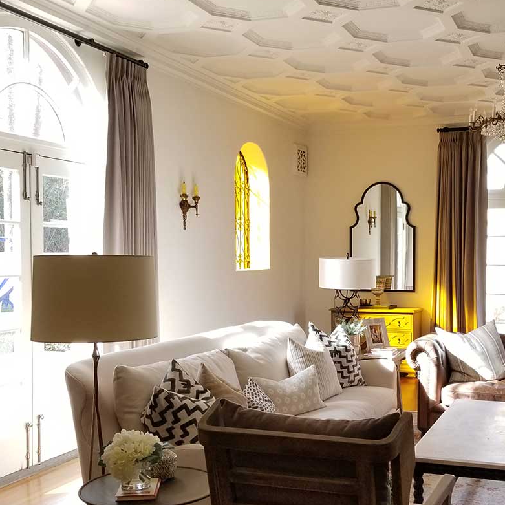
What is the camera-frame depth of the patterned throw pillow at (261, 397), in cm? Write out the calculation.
Edges: (248, 379), (275, 412)
True size parallel to the image plane ≈ 20.6 cm
Size in pixels = √((275 - 248)² + (412 - 379)²) = 43 px
Focal length ≈ 710 px
Depth = focal length × true size / size in pixels = 710 × 20.6 / 43 = 340.1 cm
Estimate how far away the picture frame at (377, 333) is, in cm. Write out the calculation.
Edges: (376, 318), (376, 348)
True size parallel to the image plane ≈ 26.2 cm
Size in pixels = 348 - 318 = 30 px
Depth = focal length × true size / size in pixels = 710 × 26.2 / 30 = 620.1 cm
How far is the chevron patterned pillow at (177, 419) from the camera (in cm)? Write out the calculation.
Edges: (143, 410), (207, 410)
True size parallel to the image plane ≈ 27.4 cm
Size in pixels = 207 - 143 = 64 px
Depth = focal length × true size / size in pixels = 710 × 27.4 / 64 = 304.0 cm
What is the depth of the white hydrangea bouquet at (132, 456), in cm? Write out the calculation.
Edges: (150, 433), (122, 486)
True size parallel to the image plane ≈ 20.8 cm
Size in pixels = √((150 - 122)² + (486 - 433)²) = 60 px
Depth = focal length × true size / size in pixels = 710 × 20.8 / 60 = 246.1 cm
